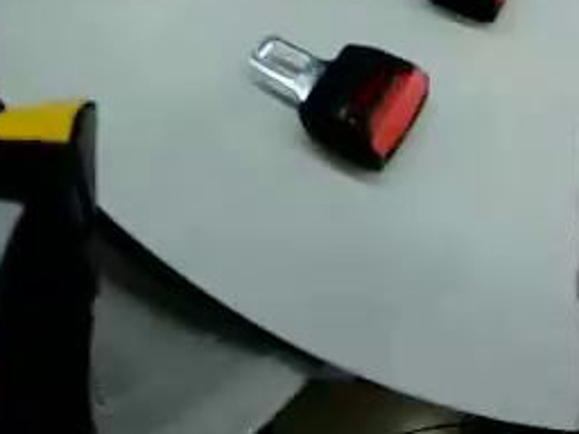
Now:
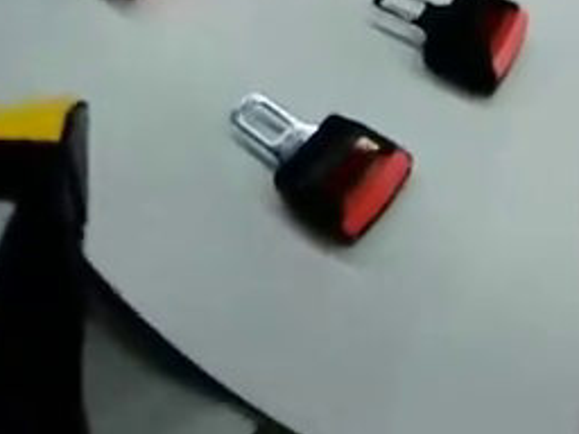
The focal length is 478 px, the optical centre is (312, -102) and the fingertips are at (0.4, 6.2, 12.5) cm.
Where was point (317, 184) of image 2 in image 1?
[341, 112]
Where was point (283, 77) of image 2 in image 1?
[295, 18]
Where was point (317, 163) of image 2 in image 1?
[339, 93]
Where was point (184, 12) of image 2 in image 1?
out of view
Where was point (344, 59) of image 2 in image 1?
out of view
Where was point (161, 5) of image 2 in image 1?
out of view
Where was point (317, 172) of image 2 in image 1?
[340, 101]
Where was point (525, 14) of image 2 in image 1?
out of view
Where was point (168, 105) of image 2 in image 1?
[184, 58]
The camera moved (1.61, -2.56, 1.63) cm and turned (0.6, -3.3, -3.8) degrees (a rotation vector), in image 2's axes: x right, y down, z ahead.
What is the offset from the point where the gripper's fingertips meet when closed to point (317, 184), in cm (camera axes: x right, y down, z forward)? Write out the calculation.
Same point in image 1: (341, 112)
Lens distortion: too large to triangulate
Depth by eye ≈ 17.5 cm
Right of the camera ≈ 0.2 cm
Down from the camera ≈ 12.0 cm
From the fingertips = (right, down, depth) − fingertips = (0.2, 12.0, 17.5) − (0.4, 6.2, 12.5) = (-0.2, 5.8, 5.0) cm
If I closed now, would that point be between the fingertips? no
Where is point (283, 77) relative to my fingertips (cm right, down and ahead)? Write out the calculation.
Same point in image 1: (295, 18)
Lens distortion: too large to triangulate
Depth by eye ≈ 25.0 cm
Right of the camera ≈ -1.6 cm
Down from the camera ≈ 9.9 cm
From the fingertips = (right, down, depth) − fingertips = (-1.6, 9.9, 25.0) − (0.4, 6.2, 12.5) = (-2.0, 3.7, 12.5) cm
If I closed now, would that point be between the fingertips? no
